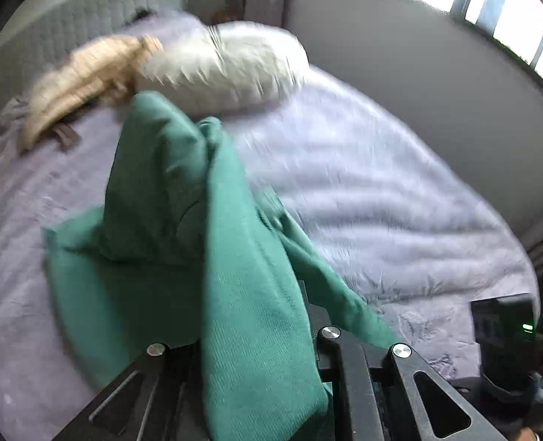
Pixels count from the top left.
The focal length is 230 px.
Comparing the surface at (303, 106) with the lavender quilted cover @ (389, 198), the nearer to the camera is the lavender quilted cover @ (389, 198).
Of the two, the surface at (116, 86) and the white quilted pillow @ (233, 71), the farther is the surface at (116, 86).
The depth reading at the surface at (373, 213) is 27.5 centimeters.
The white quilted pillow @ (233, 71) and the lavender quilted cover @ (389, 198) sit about 31.9 centimeters from each other.
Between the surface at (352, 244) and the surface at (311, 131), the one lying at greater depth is the surface at (311, 131).
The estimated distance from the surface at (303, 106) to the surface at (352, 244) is 29.2 centimeters.
